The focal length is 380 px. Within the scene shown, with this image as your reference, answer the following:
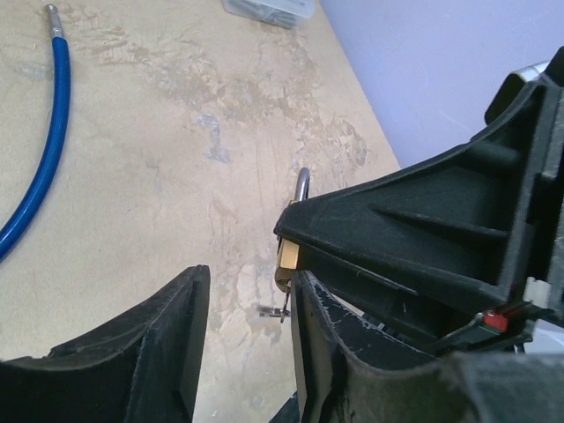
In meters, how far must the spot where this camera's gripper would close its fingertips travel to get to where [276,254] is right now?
0.26

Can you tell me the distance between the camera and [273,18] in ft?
1.69

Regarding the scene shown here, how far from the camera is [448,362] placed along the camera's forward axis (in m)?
0.03

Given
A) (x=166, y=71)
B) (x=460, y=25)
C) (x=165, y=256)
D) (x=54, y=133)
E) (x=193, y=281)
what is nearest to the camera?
(x=193, y=281)

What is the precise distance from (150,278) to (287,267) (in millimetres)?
193

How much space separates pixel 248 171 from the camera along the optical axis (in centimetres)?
41.5

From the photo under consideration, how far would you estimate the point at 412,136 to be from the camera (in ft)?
2.17

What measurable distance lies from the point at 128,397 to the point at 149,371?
1.1cm

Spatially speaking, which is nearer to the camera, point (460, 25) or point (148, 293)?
point (148, 293)

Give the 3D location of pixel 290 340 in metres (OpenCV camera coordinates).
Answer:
(0.008, 0.132, 0.385)

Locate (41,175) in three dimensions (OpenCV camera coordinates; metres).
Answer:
(-0.173, -0.026, 0.265)

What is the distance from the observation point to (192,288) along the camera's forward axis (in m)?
0.12

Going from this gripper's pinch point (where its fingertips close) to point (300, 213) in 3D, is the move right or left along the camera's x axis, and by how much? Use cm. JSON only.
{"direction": "right", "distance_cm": 2.0}

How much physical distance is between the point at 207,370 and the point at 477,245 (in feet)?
0.84

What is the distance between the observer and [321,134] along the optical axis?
527 mm

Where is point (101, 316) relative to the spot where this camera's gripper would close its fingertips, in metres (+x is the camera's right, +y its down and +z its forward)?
(-0.120, 0.052, 0.126)

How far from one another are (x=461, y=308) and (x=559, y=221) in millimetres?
46

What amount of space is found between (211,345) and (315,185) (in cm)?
24.2

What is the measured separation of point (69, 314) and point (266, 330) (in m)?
0.18

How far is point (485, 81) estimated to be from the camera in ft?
1.86

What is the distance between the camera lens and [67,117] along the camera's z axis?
0.29 metres

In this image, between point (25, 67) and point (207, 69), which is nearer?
point (25, 67)

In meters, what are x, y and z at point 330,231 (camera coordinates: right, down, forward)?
(0.019, 0.008, 0.147)

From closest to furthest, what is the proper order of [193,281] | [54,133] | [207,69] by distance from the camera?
[193,281]
[54,133]
[207,69]

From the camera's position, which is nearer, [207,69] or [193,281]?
[193,281]

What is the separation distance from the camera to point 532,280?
12.6cm

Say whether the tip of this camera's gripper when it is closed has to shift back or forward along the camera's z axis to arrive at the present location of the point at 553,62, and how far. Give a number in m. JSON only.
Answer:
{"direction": "forward", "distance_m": 0.048}
